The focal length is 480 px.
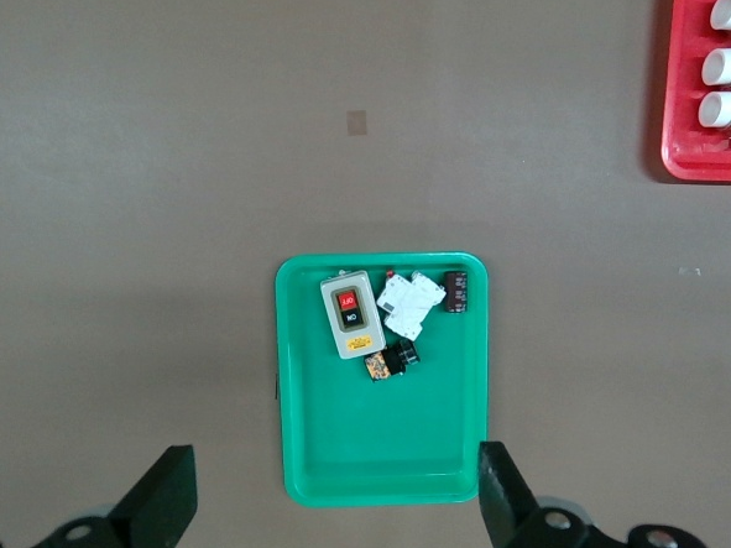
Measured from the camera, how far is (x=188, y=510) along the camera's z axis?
14.5 cm

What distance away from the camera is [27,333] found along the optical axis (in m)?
0.625

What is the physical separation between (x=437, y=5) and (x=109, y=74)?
1.346 feet

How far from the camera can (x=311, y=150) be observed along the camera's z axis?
0.599 meters

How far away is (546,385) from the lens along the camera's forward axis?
0.641m

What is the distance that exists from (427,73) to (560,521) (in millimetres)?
573

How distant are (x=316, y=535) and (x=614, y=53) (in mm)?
745

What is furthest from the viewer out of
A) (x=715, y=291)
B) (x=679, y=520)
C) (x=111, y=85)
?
(x=679, y=520)

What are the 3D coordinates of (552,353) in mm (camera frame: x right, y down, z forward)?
(249, 105, 636)

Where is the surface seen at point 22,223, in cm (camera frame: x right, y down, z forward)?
(-43.5, -6.5, 60.7)

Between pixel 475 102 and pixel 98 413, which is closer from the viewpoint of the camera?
pixel 475 102

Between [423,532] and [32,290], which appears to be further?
[423,532]

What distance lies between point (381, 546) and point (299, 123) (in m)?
0.582

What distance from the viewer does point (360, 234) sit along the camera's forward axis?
2.010 feet

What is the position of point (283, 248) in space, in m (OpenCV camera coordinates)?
(-0.104, -0.033, 0.614)

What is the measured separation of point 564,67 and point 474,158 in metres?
0.158

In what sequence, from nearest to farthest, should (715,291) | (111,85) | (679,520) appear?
(111,85), (715,291), (679,520)

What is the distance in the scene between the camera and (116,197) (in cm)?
60.4

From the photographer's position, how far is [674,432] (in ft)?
2.139

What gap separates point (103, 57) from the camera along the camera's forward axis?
582 millimetres

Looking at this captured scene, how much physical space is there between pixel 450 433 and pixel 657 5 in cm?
60.2

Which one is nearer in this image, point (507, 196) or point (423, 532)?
point (507, 196)

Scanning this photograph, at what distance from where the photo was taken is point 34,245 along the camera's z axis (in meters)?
0.610
